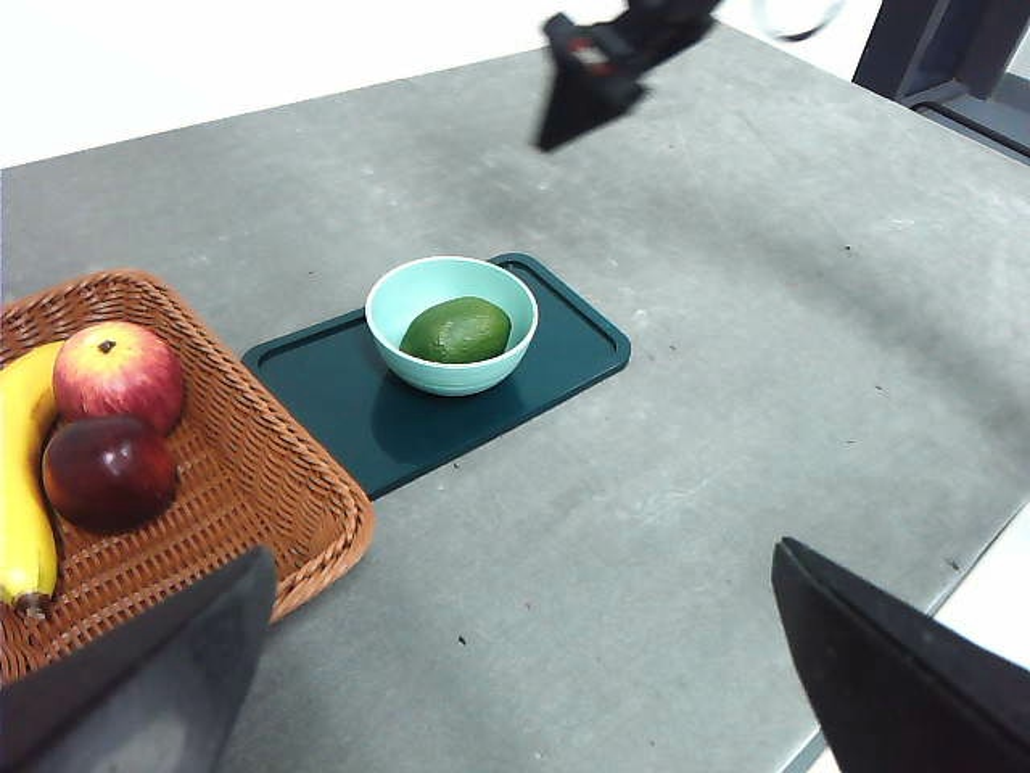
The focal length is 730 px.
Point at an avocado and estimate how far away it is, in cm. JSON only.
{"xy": [457, 329], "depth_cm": 50.6}
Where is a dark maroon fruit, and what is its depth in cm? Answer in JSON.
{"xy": [107, 471], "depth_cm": 38.5}
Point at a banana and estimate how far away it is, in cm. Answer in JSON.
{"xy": [21, 485], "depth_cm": 39.2}
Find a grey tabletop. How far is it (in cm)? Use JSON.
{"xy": [691, 485], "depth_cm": 49.6}
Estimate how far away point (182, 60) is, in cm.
70.9
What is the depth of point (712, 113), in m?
0.896
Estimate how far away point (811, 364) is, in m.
0.594
